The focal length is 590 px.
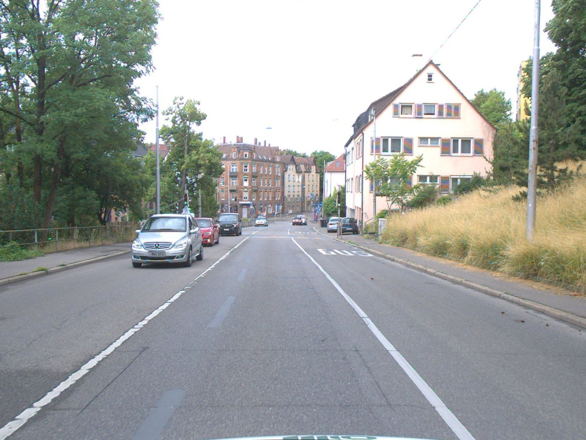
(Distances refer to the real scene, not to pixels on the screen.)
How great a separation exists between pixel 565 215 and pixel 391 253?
9.10 m

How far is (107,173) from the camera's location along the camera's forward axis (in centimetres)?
3545

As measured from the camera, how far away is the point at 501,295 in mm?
12208

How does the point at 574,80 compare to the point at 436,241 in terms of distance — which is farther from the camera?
the point at 574,80

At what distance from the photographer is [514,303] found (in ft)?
36.6

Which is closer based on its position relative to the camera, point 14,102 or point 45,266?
point 45,266

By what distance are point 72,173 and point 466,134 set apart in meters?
30.5

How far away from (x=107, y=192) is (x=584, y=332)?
113 ft

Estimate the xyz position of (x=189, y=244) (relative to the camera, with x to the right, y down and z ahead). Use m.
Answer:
(-3.23, 0.72, 18.48)

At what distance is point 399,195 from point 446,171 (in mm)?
4230

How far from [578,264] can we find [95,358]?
9.51m

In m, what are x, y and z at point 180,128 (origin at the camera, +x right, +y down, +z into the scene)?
(-11.67, -9.06, 61.29)

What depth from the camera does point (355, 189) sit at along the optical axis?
58229 millimetres

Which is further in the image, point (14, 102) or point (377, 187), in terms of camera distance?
point (377, 187)

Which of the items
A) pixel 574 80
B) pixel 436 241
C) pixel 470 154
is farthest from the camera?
pixel 470 154

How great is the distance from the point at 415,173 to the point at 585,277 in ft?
123

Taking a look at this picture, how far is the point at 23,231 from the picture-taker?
22.4m

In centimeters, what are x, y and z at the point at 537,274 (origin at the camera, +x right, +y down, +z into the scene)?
(581, 122, 1402)

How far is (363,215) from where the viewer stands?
48.6 metres

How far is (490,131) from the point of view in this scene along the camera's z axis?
1886 inches

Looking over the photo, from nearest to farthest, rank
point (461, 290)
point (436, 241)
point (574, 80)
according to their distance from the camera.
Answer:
point (461, 290), point (436, 241), point (574, 80)

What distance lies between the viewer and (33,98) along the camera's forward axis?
105ft

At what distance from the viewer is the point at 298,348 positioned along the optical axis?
6.96 metres
